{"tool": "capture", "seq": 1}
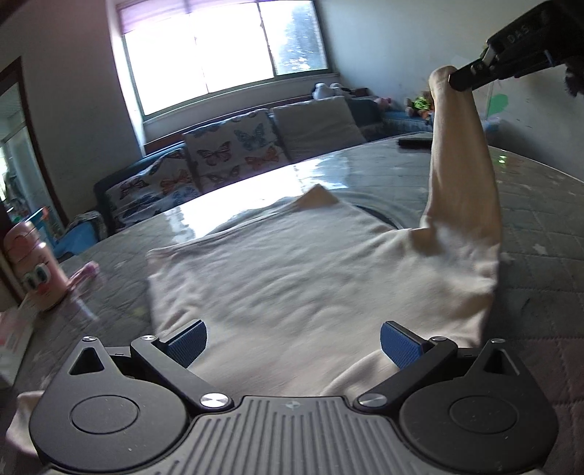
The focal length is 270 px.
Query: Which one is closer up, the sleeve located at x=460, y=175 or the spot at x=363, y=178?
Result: the sleeve located at x=460, y=175
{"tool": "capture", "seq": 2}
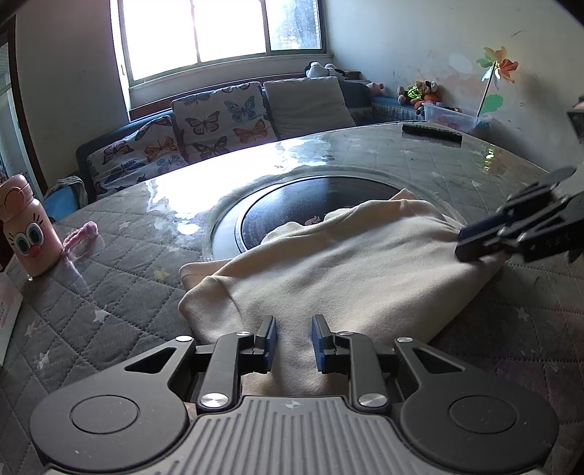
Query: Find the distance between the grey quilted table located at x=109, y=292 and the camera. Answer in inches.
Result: 9.4 inches
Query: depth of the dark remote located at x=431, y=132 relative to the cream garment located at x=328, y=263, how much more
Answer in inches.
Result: 13.8 inches
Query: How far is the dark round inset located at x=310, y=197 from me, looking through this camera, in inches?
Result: 13.9 inches
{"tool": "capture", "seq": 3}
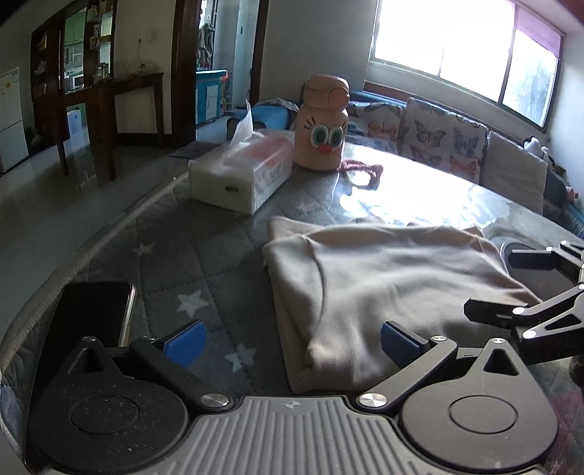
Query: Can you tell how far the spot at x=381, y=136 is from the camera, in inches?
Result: 60.7 inches
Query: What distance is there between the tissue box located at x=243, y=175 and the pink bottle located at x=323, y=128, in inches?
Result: 6.7 inches
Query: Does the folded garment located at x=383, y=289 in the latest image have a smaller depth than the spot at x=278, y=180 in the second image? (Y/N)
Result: Y
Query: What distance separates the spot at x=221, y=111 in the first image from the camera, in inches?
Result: 86.3 inches
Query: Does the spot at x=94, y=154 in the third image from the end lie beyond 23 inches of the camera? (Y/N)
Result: Y
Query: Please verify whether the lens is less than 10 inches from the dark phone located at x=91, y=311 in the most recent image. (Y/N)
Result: Y
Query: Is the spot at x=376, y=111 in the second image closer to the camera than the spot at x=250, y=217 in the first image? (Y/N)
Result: N
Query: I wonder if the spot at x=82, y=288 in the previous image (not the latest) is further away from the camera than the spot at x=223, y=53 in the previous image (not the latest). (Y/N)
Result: N
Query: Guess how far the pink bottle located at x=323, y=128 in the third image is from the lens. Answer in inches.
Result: 14.3 inches
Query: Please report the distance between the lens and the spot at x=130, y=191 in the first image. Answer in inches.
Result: 57.8 inches
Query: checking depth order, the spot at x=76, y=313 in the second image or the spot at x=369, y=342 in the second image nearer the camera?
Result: the spot at x=369, y=342 in the second image
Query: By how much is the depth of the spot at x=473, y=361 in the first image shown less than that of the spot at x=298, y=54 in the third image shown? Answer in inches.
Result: 59.2 inches
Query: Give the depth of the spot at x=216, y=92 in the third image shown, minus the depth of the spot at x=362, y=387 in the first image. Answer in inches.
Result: 108.0 inches
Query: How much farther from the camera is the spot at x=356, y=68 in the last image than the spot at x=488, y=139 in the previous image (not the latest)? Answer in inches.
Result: 12.3 inches
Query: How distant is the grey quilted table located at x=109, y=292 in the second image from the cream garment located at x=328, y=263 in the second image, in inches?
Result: 9.0 inches
